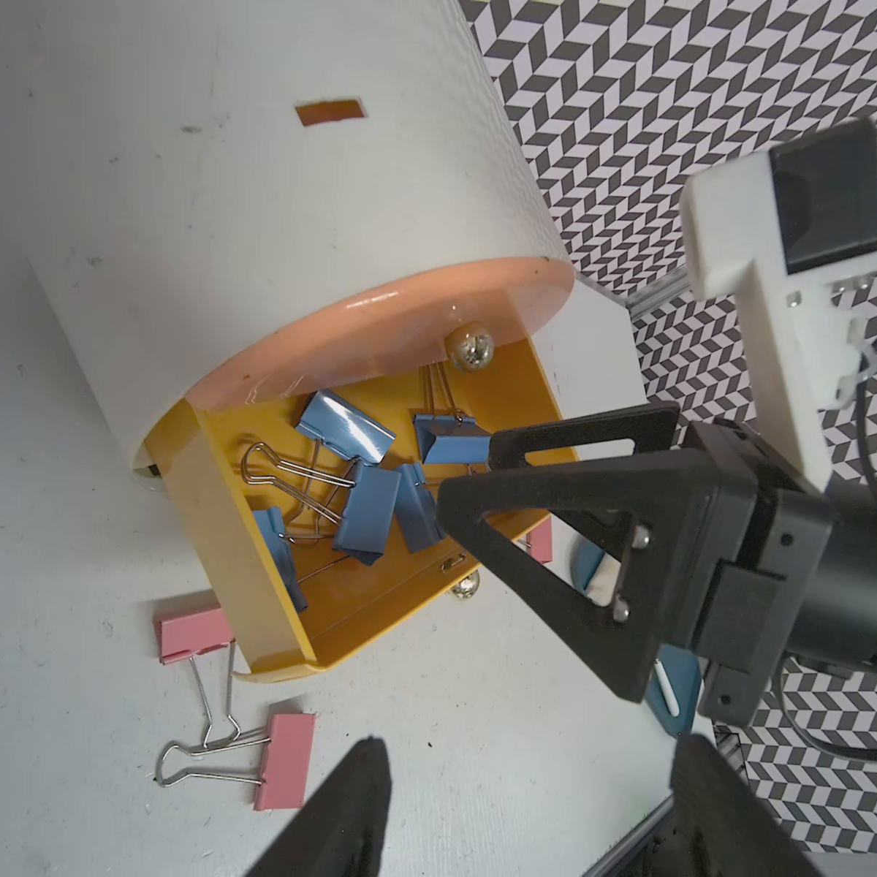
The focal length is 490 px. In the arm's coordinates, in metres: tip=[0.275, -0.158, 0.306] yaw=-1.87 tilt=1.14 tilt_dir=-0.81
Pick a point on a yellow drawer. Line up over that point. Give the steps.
Yellow drawer: pixel (212, 532)
Where the gripper would land: (136, 731)
Gap right in the image ≈ -0.020 m, ignoring height (the point only appears right of the landing spot because of the viewpoint)
Gap up in the image ≈ 0.074 m
Image right, in the arm's axes = (cos(yaw), sin(yaw)) = (cos(-1.87), sin(-1.87)) = (-0.295, -0.956)
Image up, in the arm's axes = (-sin(yaw), cos(yaw)) = (0.956, -0.295)
Move = gap right × image right + gap up × image up = -0.020 × (-0.295, -0.956) + 0.074 × (0.956, -0.295) = (0.077, -0.003) m
New position = tip + move = (0.275, -0.158) + (0.077, -0.003) = (0.352, -0.161) m
Distance to move = √(0.077² + (-0.003)²) = 0.077 m
Lined up already (within 0.02 m)? 0.077 ≥ 0.02, so no
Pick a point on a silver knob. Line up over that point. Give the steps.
Silver knob: pixel (471, 348)
Where the gripper would land: (136, 731)
Gap right in the image ≈ 0.045 m
Gap up in the image ≈ 0.152 m
Image right, in the arm's axes = (cos(yaw), sin(yaw)) = (cos(-1.87), sin(-1.87)) = (-0.295, -0.956)
Image up, in the arm's axes = (-sin(yaw), cos(yaw)) = (0.956, -0.295)
Move = gap right × image right + gap up × image up = 0.045 × (-0.295, -0.956) + 0.152 × (0.956, -0.295) = (0.132, -0.088) m
New position = tip + move = (0.275, -0.158) + (0.132, -0.088) = (0.407, -0.246) m
Distance to move = √(0.132² + (-0.088)²) = 0.159 m
Lined up already (within 0.02 m)? 0.159 ≥ 0.02, so no
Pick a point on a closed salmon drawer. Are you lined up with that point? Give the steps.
Closed salmon drawer: pixel (372, 335)
Where the gripper would land: (136, 731)
Gap right in the image ≈ -0.007 m, ignoring height (the point only appears right of the landing spot because of the viewpoint)
Gap up in the image ≈ 0.128 m
Image right, in the arm's axes = (cos(yaw), sin(yaw)) = (cos(-1.87), sin(-1.87)) = (-0.295, -0.956)
Image up, in the arm's axes = (-sin(yaw), cos(yaw)) = (0.956, -0.295)
Move = gap right × image right + gap up × image up = -0.007 × (-0.295, -0.956) + 0.128 × (0.956, -0.295) = (0.124, -0.031) m
New position = tip + move = (0.275, -0.158) + (0.124, -0.031) = (0.399, -0.189) m
Distance to move = √(0.124² + (-0.031)²) = 0.128 m
Lined up (within 0.02 m)? 0.128 ≥ 0.02, so no
